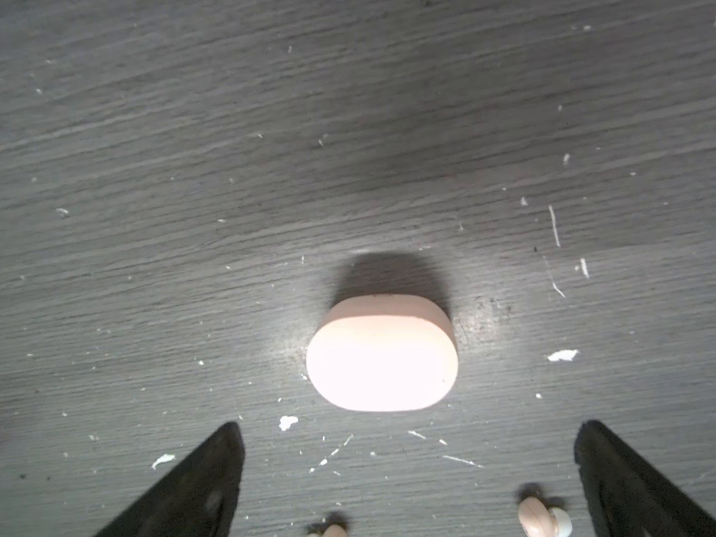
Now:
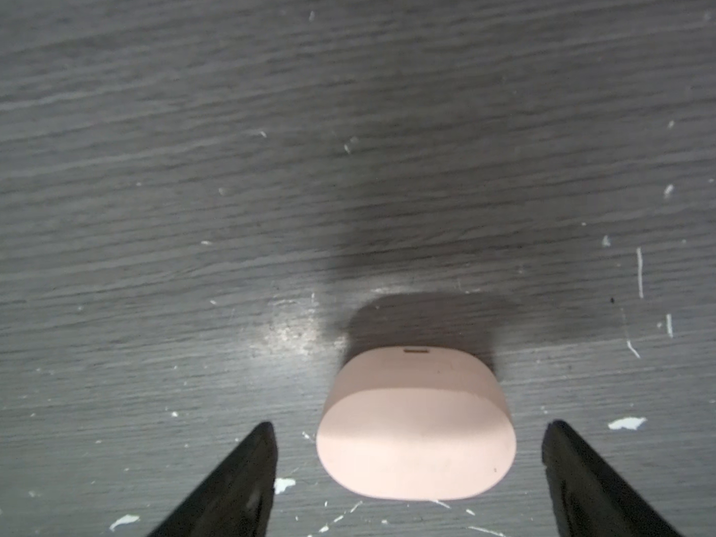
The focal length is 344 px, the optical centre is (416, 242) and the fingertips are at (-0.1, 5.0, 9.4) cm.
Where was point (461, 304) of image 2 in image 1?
[417, 259]
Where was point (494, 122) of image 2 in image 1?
[427, 115]
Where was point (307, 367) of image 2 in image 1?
[301, 318]
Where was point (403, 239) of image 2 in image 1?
[367, 209]
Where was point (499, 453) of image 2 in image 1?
[446, 368]
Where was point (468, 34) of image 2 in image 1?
[402, 53]
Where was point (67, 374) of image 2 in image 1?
[120, 332]
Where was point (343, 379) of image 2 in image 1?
[325, 320]
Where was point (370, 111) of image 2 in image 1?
[335, 113]
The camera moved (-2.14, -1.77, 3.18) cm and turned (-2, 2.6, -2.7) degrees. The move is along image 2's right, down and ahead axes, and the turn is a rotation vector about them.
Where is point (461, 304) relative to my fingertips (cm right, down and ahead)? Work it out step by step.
Match in image 1: (417, 259)
Lens distortion: small
Without the rotation = (417, 259) rotated by (2, -2.6, 2.7) degrees = (401, 247)
Disparity in x = 401 - 461 = -60 px
Pixels from centre = 401 - 416 = -15 px
Depth = (focal length × move right - pixels from centre × move ahead) / disparity = (344 × (-2.14) - (-15) × 3.18) / (-60) = (-736.16 - (-47.7)) / (-60) = -688.46 / (-60) = 11.5 cm
Right of the camera ≈ 1.5 cm
Down from the camera ≈ 1.9 cm
Offset = (right, down, depth) - fingertips = (1.5, 1.9, 11.5) - (-0.1, 5.0, 9.4) = (1.6, -3.1, 2.1) cm
If I closed now, would that point be between the fingertips? no
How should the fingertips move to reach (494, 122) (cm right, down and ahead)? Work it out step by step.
Match in image 1: (427, 115)
Lens distortion: small
Without the rotation = (427, 115) rotated by (2, -2.6, 2.7) degrees = (418, 102)
Disparity in x = 418 - 494 = -76 px
Pixels from centre = 418 - 416 = 2 px
Depth = (focal length × move right - pixels from centre × move ahead) / disparity = (344 × (-2.14) - 2 × 3.18) / (-76) = (-736.16 - 6.36) / (-76) = -742.52 / (-76) = 9.8 cm
Right of the camera ≈ 2.2 cm
Down from the camera ≈ -3.2 cm
Offset = (right, down, depth) - fingertips = (2.2, -3.2, 9.8) - (-0.1, 5.0, 9.4) = (2.3, -8.2, 0.4) cm
If I closed now, would that point be between the fingertips? no
